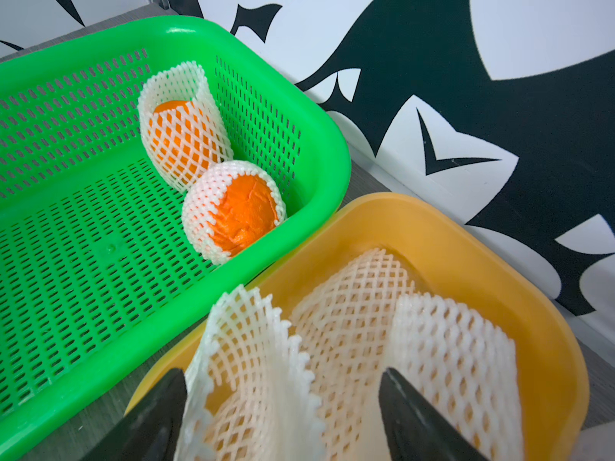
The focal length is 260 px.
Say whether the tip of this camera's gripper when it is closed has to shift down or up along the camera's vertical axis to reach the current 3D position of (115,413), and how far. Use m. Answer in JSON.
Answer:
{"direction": "down", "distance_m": 0.072}

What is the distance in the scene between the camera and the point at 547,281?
266 millimetres

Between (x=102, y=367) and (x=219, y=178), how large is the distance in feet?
0.383

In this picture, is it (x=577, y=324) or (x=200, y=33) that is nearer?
(x=200, y=33)

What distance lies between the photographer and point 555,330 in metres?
0.167

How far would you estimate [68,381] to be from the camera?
10.1 centimetres

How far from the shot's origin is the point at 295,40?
327 mm

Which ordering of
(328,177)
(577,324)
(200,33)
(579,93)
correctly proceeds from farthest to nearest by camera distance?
1. (577,324)
2. (200,33)
3. (579,93)
4. (328,177)

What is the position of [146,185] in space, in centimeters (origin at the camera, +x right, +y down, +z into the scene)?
(-17.1, -4.4, 26.0)

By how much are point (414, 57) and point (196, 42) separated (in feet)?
0.678

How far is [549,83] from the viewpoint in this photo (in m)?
0.197

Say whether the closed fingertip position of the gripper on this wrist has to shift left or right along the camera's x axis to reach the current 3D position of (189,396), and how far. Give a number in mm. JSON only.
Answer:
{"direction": "left", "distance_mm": 36}

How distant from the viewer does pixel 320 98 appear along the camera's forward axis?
349mm

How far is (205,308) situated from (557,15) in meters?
0.270

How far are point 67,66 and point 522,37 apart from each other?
1.174 ft

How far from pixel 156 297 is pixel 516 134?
32.3 centimetres

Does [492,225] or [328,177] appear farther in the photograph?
[492,225]

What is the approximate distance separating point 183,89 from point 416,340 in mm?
246

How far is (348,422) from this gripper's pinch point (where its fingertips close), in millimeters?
87

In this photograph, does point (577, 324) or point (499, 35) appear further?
point (577, 324)

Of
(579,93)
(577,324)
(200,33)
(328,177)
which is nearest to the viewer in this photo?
(328,177)

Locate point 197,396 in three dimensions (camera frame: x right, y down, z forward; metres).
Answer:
(-0.040, 0.057, 0.091)

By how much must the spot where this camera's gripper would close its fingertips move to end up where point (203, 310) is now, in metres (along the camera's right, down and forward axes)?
(-0.043, -0.015, 0.027)

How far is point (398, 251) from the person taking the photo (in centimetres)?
23.0

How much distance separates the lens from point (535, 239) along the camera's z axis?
25.6cm

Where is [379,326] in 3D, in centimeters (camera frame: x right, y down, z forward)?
(4.9, 6.3, 18.4)

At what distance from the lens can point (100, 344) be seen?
0.188 metres
